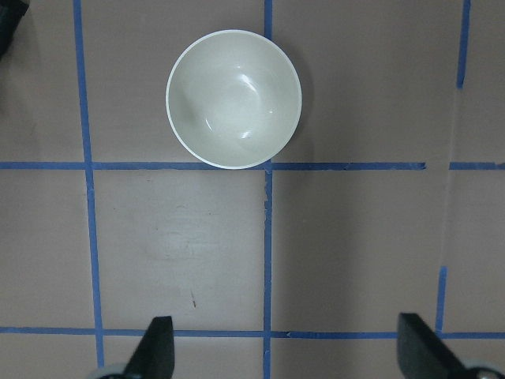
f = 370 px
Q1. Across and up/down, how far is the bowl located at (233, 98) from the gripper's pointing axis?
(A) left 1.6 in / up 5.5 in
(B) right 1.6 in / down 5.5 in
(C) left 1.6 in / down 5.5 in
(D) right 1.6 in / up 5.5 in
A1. (A)

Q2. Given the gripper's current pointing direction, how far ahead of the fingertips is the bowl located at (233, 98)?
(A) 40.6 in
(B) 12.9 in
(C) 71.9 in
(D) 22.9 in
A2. (B)

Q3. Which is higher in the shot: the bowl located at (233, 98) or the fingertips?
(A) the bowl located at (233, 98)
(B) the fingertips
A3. (A)

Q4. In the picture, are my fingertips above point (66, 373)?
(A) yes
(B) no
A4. (A)

